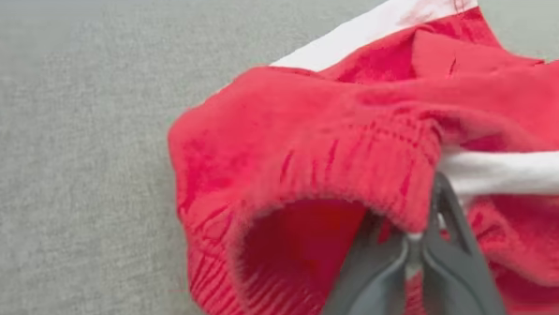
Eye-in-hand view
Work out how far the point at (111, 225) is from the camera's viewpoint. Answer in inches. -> Its depth is about 7.5in.
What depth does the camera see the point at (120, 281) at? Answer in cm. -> 17.3cm, roughly.
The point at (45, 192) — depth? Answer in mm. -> Looks like 201mm.
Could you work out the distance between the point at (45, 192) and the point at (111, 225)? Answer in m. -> Around 0.032m.
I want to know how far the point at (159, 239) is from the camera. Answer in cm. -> About 18.5cm from the camera.
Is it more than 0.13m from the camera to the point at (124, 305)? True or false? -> true
